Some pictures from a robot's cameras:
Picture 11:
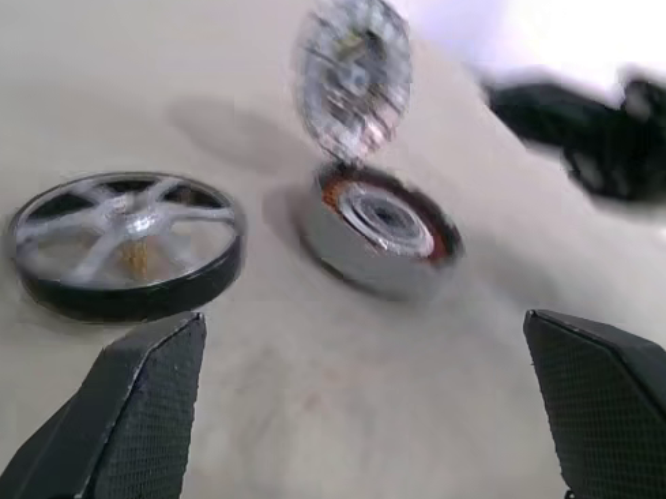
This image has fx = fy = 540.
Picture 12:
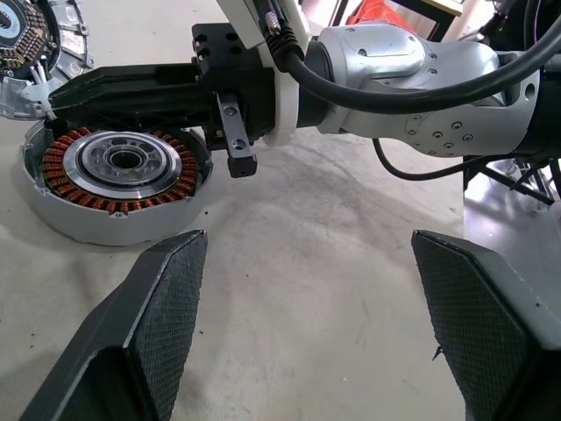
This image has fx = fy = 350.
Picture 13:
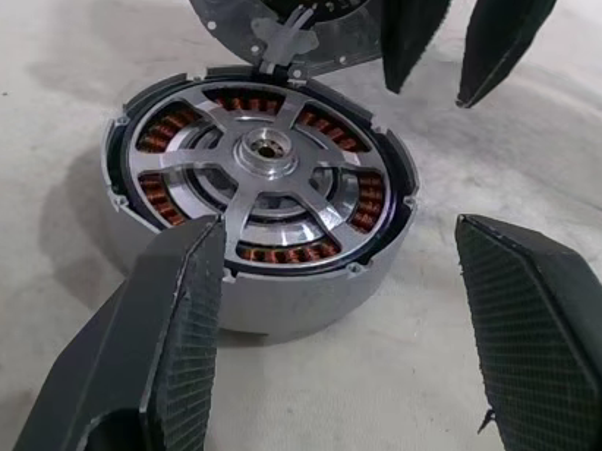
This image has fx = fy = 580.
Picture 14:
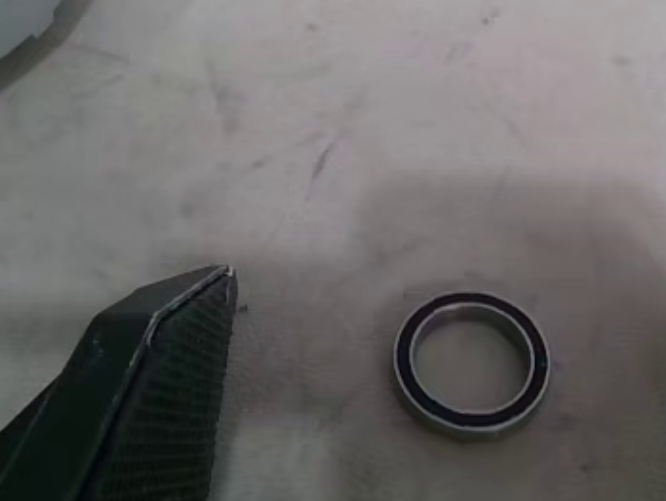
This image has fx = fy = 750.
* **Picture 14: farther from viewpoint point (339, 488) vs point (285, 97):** point (285, 97)
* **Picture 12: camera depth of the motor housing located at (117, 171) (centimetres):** 18
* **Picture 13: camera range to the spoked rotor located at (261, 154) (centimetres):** 18
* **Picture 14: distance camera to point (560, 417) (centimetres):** 10
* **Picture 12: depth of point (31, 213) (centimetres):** 17
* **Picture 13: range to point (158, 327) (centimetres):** 7
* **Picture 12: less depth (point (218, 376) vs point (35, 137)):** point (218, 376)
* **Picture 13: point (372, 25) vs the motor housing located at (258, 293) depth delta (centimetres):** 5
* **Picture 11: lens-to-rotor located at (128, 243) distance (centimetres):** 19
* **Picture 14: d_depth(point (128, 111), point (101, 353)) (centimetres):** 6
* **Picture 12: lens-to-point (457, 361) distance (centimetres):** 8
